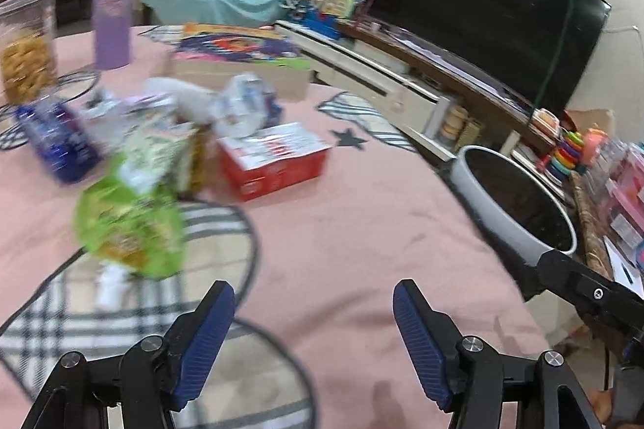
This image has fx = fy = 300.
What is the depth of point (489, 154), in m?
0.384
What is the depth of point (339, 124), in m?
0.360
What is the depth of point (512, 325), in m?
0.200
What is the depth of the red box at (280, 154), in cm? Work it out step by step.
Actual span ≈ 8.9 cm
Endpoints: (224, 172), (323, 141)
Apparent span = √((323 − 224)² + (172 − 141)²) = 104 px
Depth = focal length × actual span ÷ apparent span = 300 × 8.9 ÷ 104 = 25.7 cm
